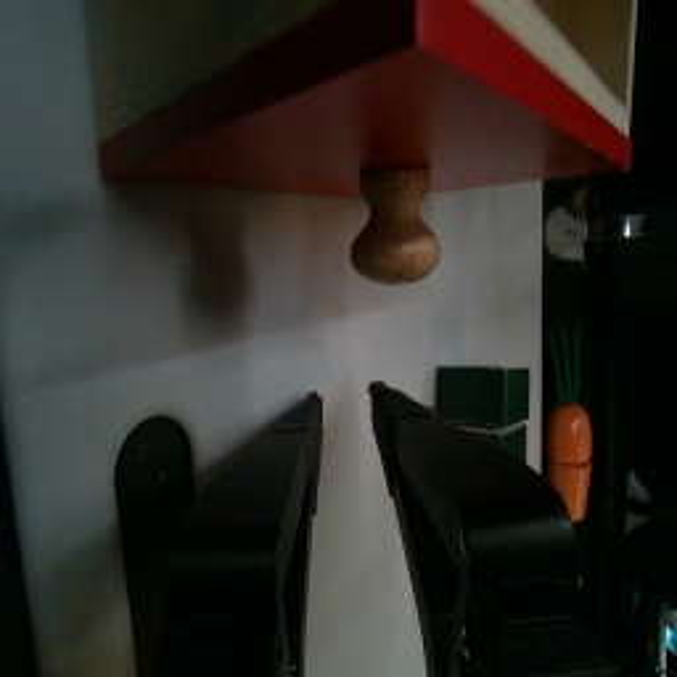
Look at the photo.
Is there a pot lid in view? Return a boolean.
false

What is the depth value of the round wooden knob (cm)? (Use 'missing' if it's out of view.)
9.6 cm

